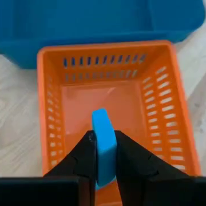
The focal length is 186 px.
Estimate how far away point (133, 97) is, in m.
0.201
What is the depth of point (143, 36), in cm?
14.8
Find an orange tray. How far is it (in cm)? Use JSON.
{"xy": [170, 103], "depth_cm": 15.7}
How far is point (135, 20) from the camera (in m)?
0.222
